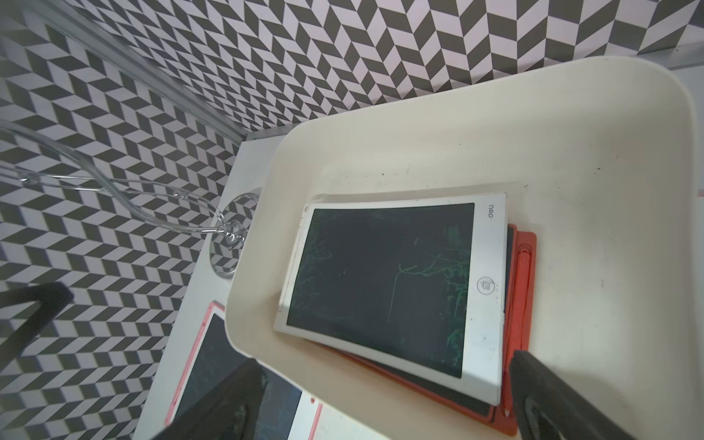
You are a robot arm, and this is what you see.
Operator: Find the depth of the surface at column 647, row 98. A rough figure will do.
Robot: 175 mm, roughly.
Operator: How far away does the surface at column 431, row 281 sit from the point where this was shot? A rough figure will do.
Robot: It's 243 mm away.
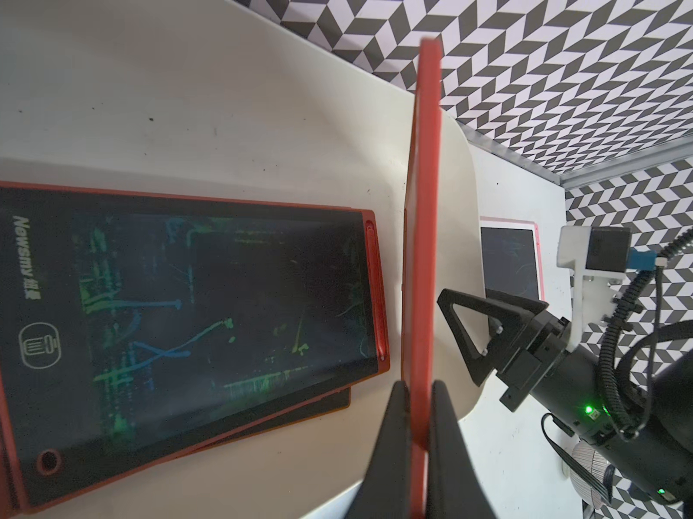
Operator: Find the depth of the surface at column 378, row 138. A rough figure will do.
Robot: 280 mm, roughly.
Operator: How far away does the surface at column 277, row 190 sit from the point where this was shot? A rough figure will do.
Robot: It's 234 mm away.
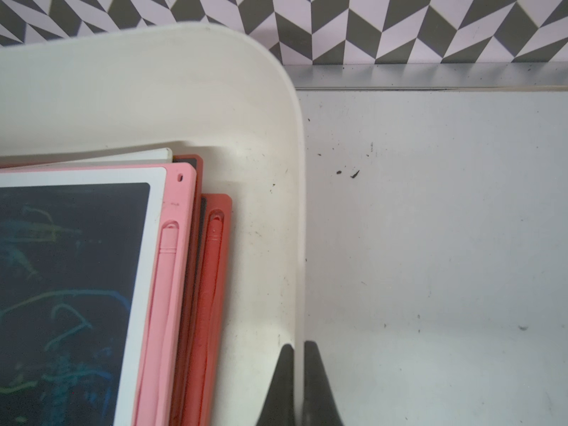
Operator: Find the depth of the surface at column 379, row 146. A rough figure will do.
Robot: 182 mm, roughly.
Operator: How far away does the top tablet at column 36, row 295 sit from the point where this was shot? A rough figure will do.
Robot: It's 120 mm away.
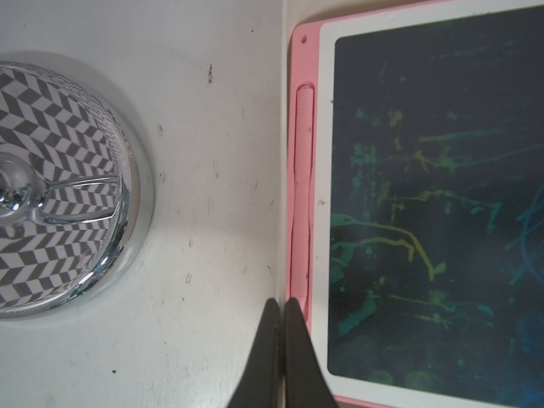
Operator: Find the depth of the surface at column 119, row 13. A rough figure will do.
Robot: 165 mm, roughly.
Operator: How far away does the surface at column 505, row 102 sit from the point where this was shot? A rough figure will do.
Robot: It's 103 mm away.
